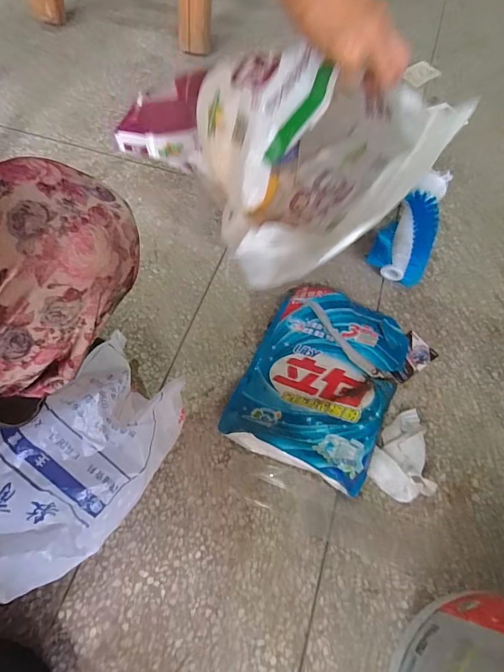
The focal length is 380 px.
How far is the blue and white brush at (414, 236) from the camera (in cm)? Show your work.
Edges: (433, 170), (389, 281)
True span across the view ≈ 20.6 cm
Span in pixels = sqrt((433 - 389)^2 + (281 - 170)^2) = 119 px
Depth = focal length * true span / span in pixels = 380 * 20.6 / 119 = 65.8 cm
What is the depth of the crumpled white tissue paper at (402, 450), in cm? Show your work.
Edges: (406, 410), (405, 503)
True span across the view ≈ 13.0 cm
Span in pixels = sqrt((406 - 405)^2 + (503 - 410)^2) = 93 px
Depth = focal length * true span / span in pixels = 380 * 13.0 / 93 = 53.1 cm
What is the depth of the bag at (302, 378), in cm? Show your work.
Edges: (353, 300), (281, 460)
True span across the view ≈ 26.4 cm
Span in pixels = sqrt((353 - 281)^2 + (460 - 300)^2) = 175 px
Depth = focal length * true span / span in pixels = 380 * 26.4 / 175 = 57.3 cm
